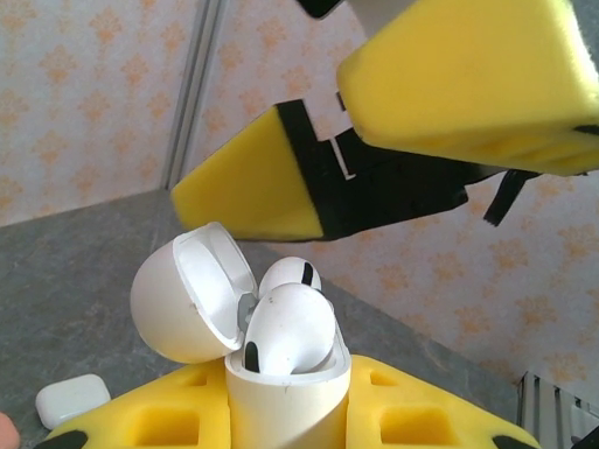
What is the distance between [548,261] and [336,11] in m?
0.497

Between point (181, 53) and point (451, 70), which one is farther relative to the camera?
point (181, 53)

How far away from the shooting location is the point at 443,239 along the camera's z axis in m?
0.734

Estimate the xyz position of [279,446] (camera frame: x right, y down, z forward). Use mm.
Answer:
(-3, 34, 70)

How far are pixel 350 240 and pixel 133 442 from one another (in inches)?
29.45

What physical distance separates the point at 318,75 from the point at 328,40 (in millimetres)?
57

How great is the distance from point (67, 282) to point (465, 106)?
1.946 feet

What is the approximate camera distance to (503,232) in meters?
0.692

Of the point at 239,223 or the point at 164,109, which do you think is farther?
the point at 164,109

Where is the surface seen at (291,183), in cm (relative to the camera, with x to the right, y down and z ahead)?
(-0.3, -1.7, 18.5)

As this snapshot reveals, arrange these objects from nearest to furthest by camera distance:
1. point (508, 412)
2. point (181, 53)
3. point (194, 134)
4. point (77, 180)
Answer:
point (508, 412) < point (77, 180) < point (181, 53) < point (194, 134)

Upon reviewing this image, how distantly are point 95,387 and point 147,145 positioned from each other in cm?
53.2

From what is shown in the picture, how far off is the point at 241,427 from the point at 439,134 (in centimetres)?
5.6

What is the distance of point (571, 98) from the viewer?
0.225 feet

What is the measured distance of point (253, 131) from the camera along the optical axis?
0.590 feet

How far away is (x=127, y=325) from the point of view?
1.755 feet

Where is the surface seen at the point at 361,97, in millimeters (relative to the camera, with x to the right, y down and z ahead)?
(10, -21, 76)

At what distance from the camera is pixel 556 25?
2.67 inches

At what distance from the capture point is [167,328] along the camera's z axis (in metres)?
0.070

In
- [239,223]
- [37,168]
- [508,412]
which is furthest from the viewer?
[37,168]

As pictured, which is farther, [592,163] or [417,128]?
[592,163]

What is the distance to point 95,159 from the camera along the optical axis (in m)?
0.755

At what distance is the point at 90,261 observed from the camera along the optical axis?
2.029ft
